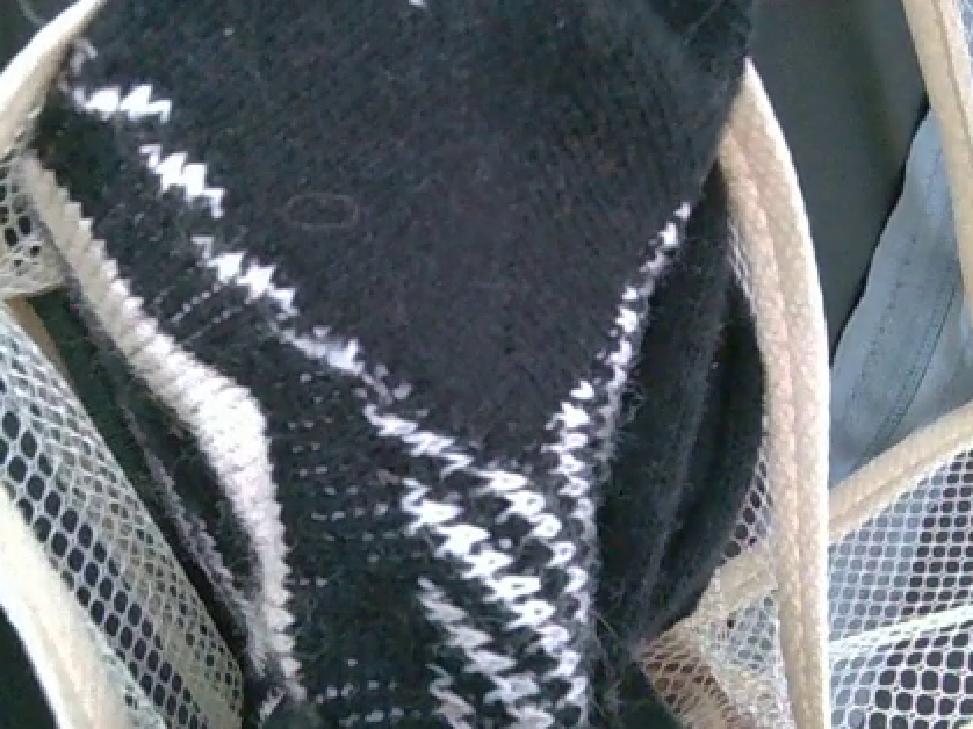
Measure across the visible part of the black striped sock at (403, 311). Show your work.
True size ≈ 4.3 cm
Endpoints: (70, 246), (633, 357)
Apparent size = √((633 - 70)² + (357 - 246)²) = 574 px
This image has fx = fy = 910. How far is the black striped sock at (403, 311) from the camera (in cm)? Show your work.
Depth = focal length × true size / apparent size = 910 × 4.3 / 574 = 6.8 cm
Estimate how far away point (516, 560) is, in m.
0.063
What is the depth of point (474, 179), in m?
0.064
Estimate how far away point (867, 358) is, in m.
0.149
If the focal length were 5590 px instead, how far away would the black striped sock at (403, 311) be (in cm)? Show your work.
Depth = focal length × true size / apparent size = 5590 × 4.3 / 574 = 41.9 cm
